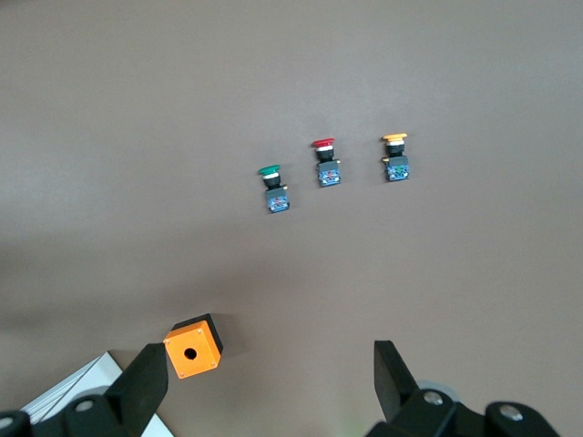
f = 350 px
Which of these is closer to the viewer: the surface at [164, 380] or the surface at [164, 147]?
Options: the surface at [164, 380] | the surface at [164, 147]
the surface at [164, 380]
Depth reading at the surface at [184, 29]?
Options: 354 millimetres | 584 millimetres
584 millimetres
What is the depth value of the surface at [130, 308]?
Options: 658 millimetres | 2675 millimetres | 1326 millimetres | 326 millimetres
658 millimetres
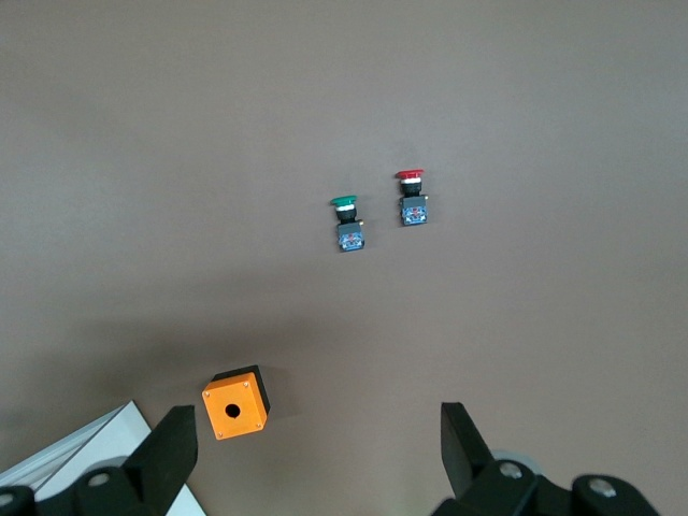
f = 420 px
Which of these is closer to the viewer: the surface at [371, 23] or the surface at [32, 448]?
Options: the surface at [371, 23] | the surface at [32, 448]
the surface at [371, 23]
Depth reading at the surface at [596, 174]?
Options: 125 millimetres | 212 millimetres | 615 millimetres | 361 millimetres
615 millimetres
What is the depth value of the surface at [165, 376]?
Options: 661 millimetres | 1292 millimetres | 338 millimetres | 2525 millimetres
661 millimetres
